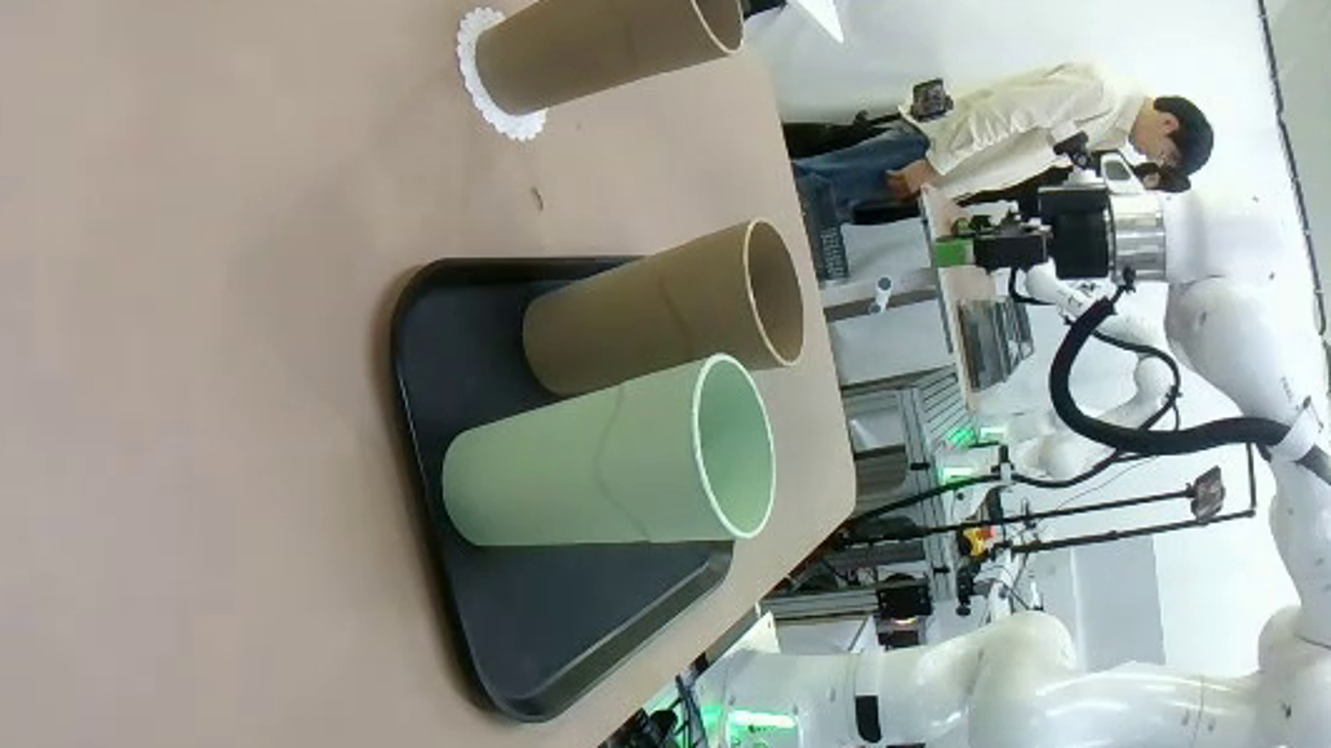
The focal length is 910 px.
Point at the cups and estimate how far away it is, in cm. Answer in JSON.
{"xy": [614, 449], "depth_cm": 40.5}
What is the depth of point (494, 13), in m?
0.54
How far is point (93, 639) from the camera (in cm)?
27.4
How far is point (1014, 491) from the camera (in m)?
2.25
